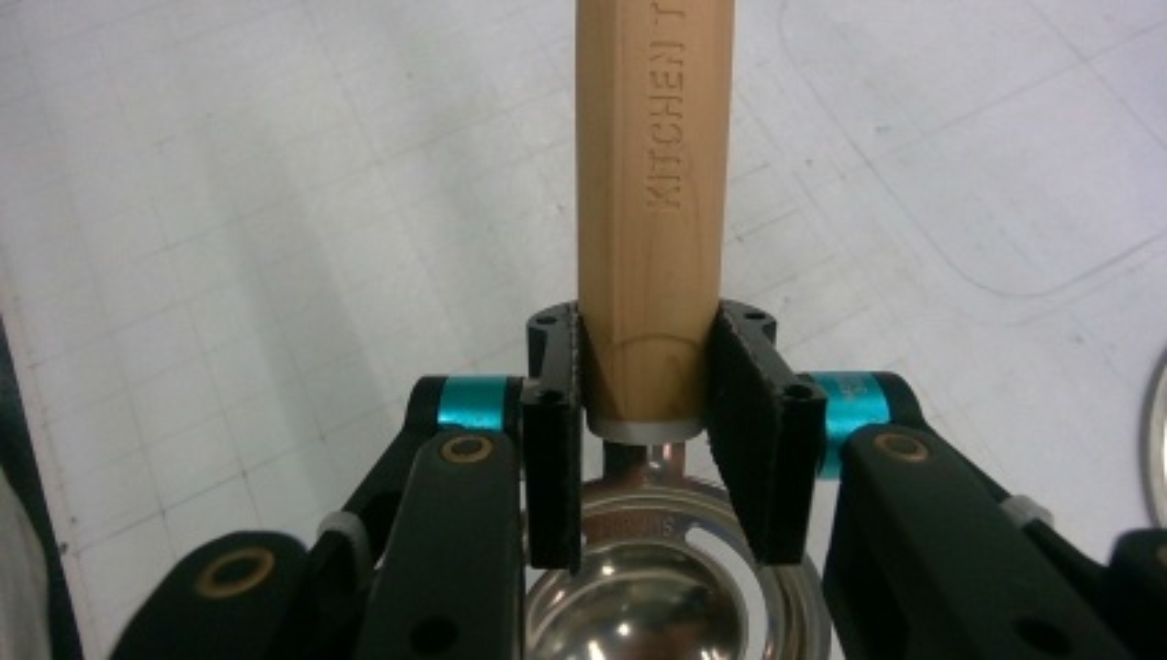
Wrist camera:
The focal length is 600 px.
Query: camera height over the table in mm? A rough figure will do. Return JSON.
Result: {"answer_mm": 176}
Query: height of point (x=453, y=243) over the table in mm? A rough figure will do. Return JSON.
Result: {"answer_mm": 0}
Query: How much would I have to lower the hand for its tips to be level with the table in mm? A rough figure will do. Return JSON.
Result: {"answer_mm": 67}
